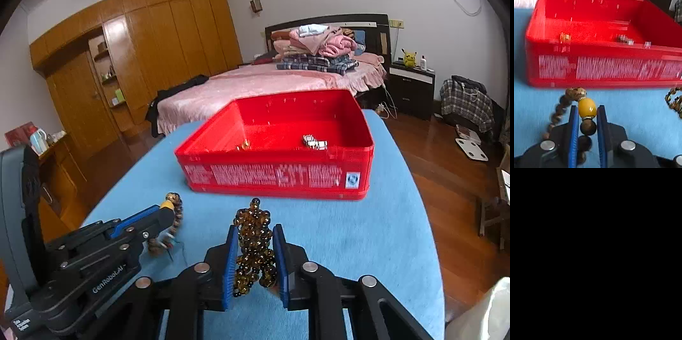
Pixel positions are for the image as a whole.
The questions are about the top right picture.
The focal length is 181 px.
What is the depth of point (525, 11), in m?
0.422
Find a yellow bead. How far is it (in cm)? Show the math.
Location: (586, 107)
Endpoints: (586, 97), (588, 118)
Size in the image = √((588 − 586)² + (118 − 97)²) = 21 px
Physical size ≈ 1.4 cm
Depth = focal length × physical size / size in the image = 181 × 1.4 / 21 = 12.1 cm
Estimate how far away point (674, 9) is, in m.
2.072
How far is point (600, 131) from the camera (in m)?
0.091
